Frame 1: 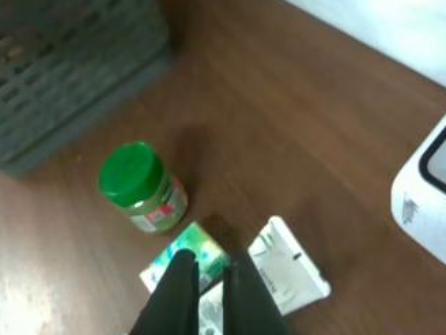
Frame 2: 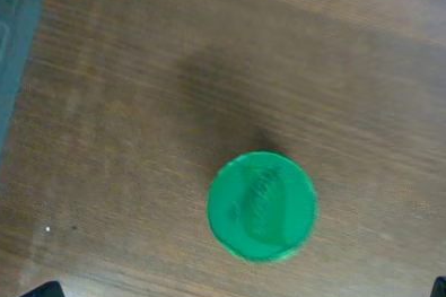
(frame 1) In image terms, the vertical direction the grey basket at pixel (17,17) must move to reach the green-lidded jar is down.
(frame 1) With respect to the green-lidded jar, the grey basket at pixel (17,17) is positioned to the left in the frame.
